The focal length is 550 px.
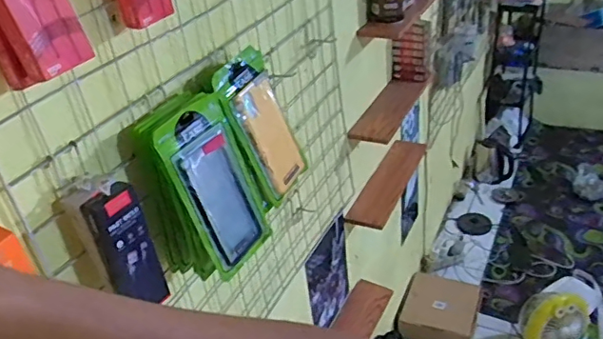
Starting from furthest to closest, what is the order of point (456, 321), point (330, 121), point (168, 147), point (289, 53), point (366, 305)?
point (456, 321)
point (366, 305)
point (330, 121)
point (289, 53)
point (168, 147)

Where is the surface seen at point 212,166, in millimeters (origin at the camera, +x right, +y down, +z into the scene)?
(-109, -4, 669)

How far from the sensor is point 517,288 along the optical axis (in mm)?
2262

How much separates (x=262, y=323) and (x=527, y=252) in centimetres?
227.1

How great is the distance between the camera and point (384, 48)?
4.320ft

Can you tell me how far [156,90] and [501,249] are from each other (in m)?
2.078

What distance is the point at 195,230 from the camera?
2.171 feet

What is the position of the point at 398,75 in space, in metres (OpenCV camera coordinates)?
(0.268, -0.260, 1.512)

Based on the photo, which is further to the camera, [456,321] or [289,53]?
[456,321]

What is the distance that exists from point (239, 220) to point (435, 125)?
4.839ft

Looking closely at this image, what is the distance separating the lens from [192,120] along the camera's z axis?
2.116ft

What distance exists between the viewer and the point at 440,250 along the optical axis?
2332mm

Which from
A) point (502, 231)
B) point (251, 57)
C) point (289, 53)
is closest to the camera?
point (251, 57)

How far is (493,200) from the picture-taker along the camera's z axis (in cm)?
274.2

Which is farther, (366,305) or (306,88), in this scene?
(366,305)

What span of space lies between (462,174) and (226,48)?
2274mm

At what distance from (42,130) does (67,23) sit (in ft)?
0.444

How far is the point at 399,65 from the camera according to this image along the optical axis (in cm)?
149.2

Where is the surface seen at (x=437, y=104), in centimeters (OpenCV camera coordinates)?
(49.5, -23.6, 197.8)

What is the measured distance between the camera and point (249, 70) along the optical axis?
2.468 feet

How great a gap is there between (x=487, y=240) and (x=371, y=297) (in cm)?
111.1

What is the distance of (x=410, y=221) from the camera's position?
219.3 cm

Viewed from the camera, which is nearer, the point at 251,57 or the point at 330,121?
the point at 251,57
